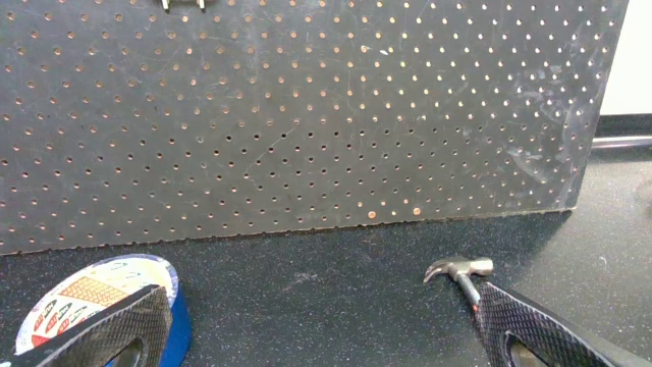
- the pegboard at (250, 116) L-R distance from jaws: Left: 7.3 cm
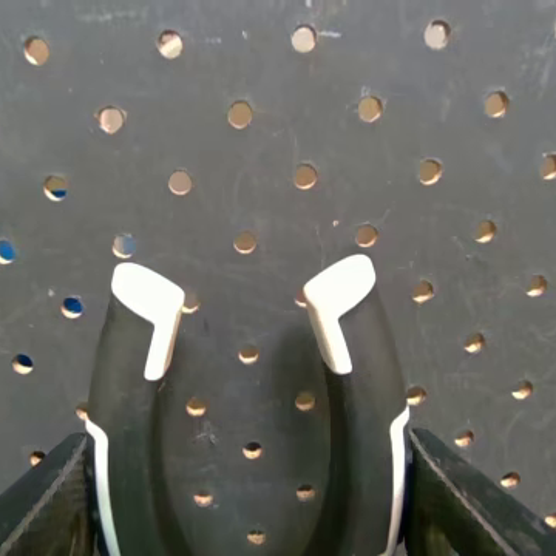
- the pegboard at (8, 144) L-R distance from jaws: Left: 4.8 cm
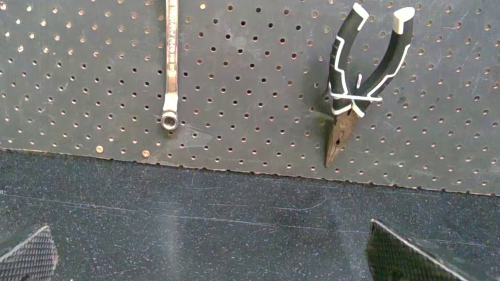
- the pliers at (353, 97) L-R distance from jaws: Right: 11.9 cm
